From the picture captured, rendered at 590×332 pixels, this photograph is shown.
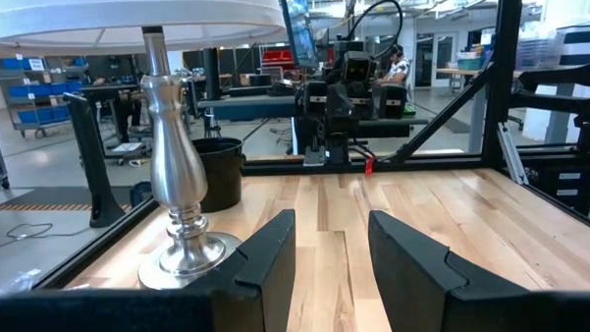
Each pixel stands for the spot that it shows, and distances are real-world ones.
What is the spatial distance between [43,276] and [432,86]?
5023 millimetres

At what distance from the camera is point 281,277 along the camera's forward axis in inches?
2.94

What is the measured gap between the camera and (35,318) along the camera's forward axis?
36 millimetres

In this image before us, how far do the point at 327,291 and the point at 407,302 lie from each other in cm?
30.1

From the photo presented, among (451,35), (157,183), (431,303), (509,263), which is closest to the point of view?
(431,303)

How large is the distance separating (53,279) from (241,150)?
1.129ft

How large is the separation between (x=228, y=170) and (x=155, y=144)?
26.7 centimetres

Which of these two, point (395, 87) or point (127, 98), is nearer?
point (395, 87)

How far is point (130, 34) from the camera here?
12.23 inches

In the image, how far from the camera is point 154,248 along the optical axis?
0.50m

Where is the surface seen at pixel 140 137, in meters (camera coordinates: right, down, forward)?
(-2.256, -0.424, 4.705)

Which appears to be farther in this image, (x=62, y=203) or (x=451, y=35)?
(x=451, y=35)

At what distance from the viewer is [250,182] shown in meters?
0.76

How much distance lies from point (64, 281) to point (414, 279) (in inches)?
19.56

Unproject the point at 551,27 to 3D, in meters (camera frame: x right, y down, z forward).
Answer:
(1.939, -1.045, 2.330)

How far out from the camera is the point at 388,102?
0.59 meters

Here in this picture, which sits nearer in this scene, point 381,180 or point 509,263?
point 509,263

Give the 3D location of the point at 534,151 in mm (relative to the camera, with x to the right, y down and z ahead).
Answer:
(602, -36, 774)

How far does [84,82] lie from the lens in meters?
4.47

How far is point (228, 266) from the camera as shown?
0.221ft

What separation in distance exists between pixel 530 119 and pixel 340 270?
4343 millimetres

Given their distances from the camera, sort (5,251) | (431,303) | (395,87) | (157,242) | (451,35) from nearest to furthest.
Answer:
(431,303)
(157,242)
(395,87)
(5,251)
(451,35)

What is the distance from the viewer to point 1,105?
4452 millimetres
